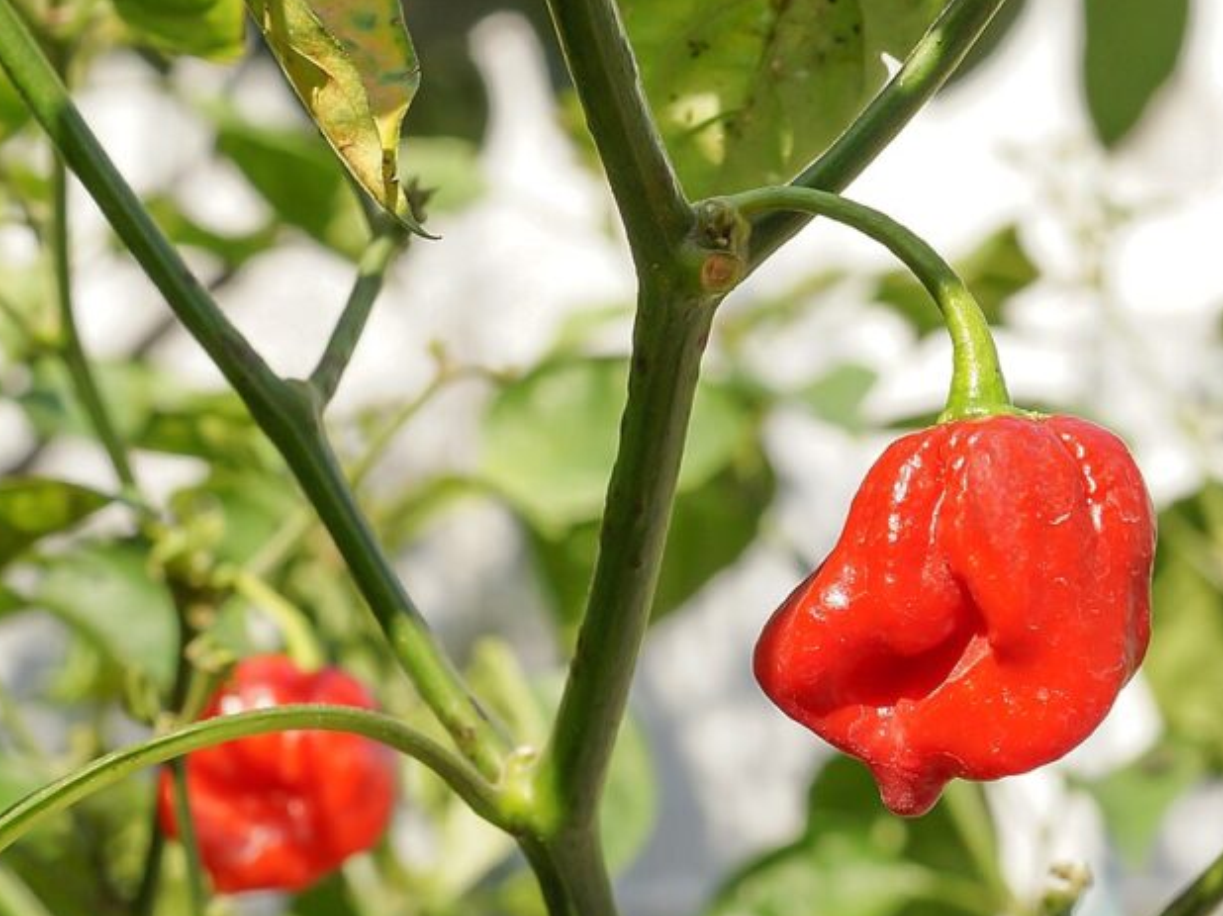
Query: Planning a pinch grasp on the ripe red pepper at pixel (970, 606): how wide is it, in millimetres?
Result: 44
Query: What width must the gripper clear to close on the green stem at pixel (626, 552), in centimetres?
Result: 0.6
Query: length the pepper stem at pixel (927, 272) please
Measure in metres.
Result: 0.035
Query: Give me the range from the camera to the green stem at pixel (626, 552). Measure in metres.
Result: 0.342
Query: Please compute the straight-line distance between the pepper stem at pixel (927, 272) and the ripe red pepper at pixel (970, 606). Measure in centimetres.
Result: 3.7
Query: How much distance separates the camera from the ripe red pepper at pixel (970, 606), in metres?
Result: 0.357
